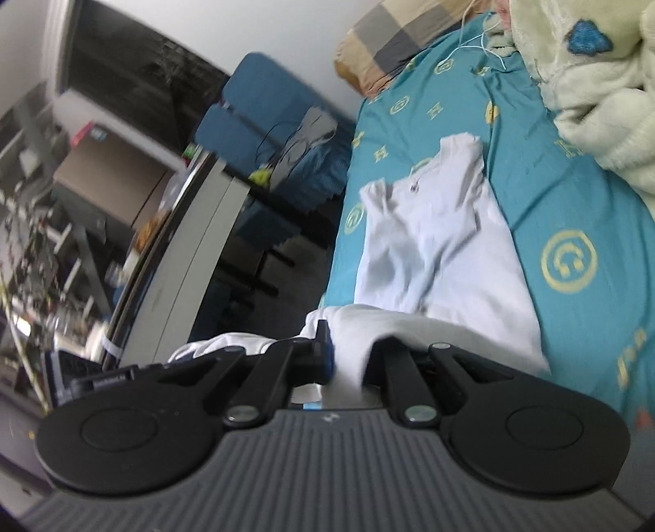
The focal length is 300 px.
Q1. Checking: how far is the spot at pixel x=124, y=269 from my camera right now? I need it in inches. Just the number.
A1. 35.9

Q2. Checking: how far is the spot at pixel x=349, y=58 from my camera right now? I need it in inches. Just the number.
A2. 42.4

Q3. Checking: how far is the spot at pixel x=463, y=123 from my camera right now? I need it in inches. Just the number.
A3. 21.6

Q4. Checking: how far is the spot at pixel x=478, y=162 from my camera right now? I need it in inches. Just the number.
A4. 17.3

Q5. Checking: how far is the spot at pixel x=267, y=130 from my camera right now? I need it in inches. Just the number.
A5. 60.6

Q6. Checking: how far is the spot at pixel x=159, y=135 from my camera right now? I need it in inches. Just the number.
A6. 73.8

